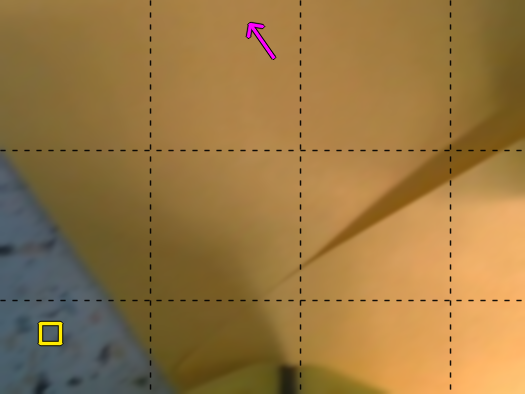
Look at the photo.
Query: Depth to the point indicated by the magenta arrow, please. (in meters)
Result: 0.084 m from the camera.
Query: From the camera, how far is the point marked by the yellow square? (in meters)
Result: 0.086 m from the camera.
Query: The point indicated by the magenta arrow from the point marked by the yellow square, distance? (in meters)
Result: Best guess: 0.050 m.
